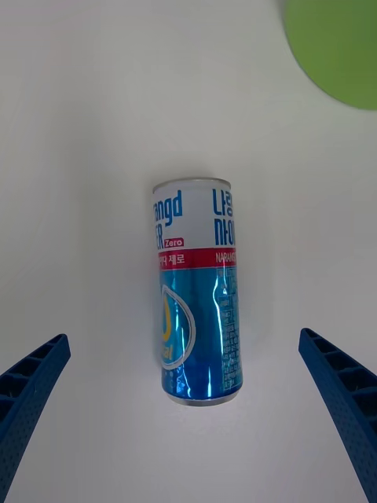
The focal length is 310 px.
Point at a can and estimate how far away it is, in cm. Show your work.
Position in the image: (195, 290)
Opposite edges: (192, 177), (203, 406)
Size in pixels = √((203 - 192)² + (406 - 177)²) = 229 px
Physical size ≈ 13.2 cm
Depth = focal length × physical size / size in pixels = 310 × 13.2 / 229 = 17.9 cm
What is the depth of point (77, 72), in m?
0.237
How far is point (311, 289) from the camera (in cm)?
23.1
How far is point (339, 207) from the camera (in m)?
0.241
